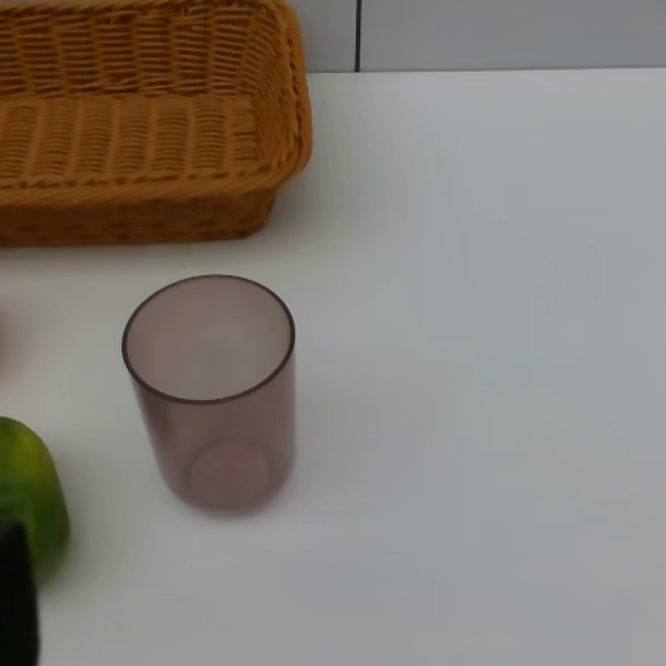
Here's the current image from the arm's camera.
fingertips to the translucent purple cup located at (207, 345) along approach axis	27.4cm
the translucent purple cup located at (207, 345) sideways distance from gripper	left 6.0cm
